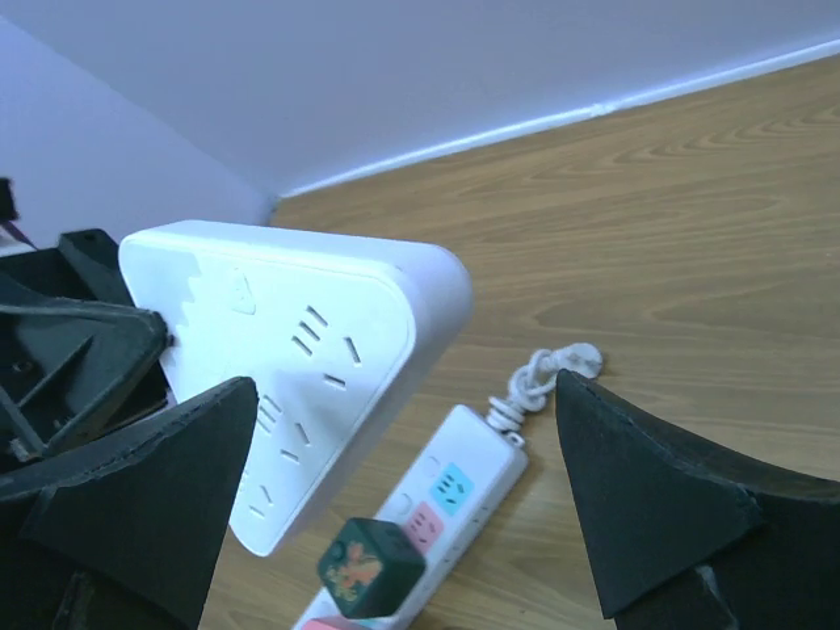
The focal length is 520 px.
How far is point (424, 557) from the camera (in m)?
0.426
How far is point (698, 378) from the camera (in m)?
0.384
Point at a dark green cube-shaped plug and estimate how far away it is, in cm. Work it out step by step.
Position in the image: (372, 565)
Edge pixels: (332, 543), (406, 596)
Size in pixels = sqrt((406 - 332)^2 + (596 - 543)^2) = 91 px
Real size: about 7.3 cm
Depth = focal length * real size / size in pixels = 520 * 7.3 / 91 = 41.7 cm
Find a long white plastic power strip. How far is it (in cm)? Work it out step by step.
Position in the image: (470, 465)
Edge pixels: (378, 511), (453, 566)
Size in pixels = sqrt((453 - 378)^2 + (566 - 511)^2) = 93 px
Real size: about 8.2 cm
Depth = focal length * real size / size in pixels = 520 * 8.2 / 93 = 45.8 cm
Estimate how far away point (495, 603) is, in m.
0.405
